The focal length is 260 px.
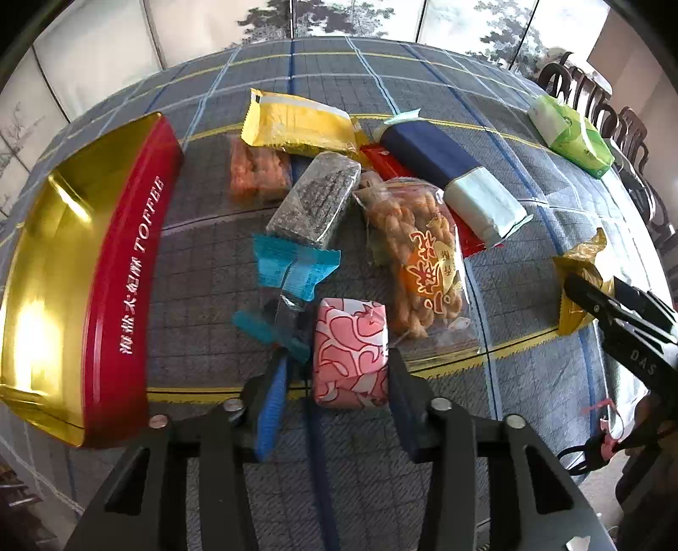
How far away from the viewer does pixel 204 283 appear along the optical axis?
138 mm

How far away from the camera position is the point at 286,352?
11.1 cm

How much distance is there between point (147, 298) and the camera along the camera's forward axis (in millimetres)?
129

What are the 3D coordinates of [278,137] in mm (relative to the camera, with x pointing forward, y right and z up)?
(145, -39, 97)

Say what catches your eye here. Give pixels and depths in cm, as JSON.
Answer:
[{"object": "pink-and-white wrapped snack", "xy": [351, 352], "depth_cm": 10.4}]

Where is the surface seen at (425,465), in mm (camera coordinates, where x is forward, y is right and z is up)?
(106, 44, -90)

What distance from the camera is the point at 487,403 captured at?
4.71 inches

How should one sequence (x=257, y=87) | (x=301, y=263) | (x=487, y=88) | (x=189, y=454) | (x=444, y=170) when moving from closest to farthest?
1. (x=189, y=454)
2. (x=301, y=263)
3. (x=444, y=170)
4. (x=257, y=87)
5. (x=487, y=88)

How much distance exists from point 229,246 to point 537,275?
8.36 inches

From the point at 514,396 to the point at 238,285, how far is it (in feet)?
0.57

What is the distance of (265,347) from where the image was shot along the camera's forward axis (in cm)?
12.7

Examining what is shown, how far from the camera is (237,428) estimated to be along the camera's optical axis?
0.07 meters

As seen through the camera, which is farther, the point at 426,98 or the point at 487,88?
the point at 487,88

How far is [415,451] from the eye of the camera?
2.55 inches

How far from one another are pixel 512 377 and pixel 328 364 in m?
0.11

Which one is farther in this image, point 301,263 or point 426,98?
point 426,98

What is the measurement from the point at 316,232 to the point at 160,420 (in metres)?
0.10

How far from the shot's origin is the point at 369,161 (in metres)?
0.17
